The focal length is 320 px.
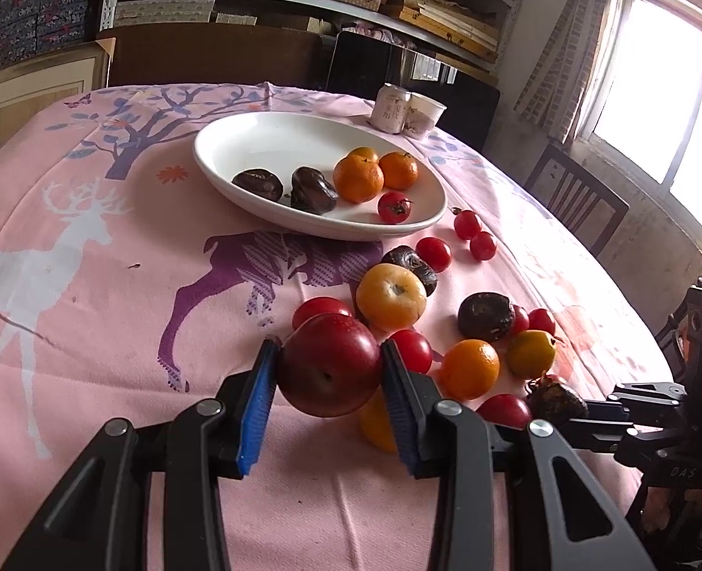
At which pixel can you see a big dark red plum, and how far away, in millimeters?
(330, 364), 103 millimeters

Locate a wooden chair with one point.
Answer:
(578, 201)

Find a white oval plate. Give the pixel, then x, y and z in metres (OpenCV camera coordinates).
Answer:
(240, 144), at (-0.118, -0.152, 0.302)

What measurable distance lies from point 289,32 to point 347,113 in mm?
756

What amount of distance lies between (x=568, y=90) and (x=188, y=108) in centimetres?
155.7

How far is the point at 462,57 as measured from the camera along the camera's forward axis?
123.7cm

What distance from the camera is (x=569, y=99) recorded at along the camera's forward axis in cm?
100.9

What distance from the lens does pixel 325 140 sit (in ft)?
1.24

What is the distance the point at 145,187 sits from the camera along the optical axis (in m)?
0.23

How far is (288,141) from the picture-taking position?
0.35 meters

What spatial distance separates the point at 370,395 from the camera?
11.2 centimetres

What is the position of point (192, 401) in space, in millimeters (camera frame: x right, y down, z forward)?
(-75, 57, 130)

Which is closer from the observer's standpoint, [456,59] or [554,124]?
[554,124]

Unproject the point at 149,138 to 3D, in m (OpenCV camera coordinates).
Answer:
(-0.243, -0.179, 0.295)

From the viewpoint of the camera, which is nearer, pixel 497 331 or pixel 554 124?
pixel 497 331

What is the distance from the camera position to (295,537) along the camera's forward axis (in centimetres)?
10.0

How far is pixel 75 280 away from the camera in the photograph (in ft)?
0.47

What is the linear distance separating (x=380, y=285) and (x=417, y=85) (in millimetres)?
1366

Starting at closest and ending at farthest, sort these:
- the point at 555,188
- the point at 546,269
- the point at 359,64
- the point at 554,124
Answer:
the point at 546,269 → the point at 555,188 → the point at 359,64 → the point at 554,124

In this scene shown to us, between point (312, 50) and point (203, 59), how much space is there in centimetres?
43.4
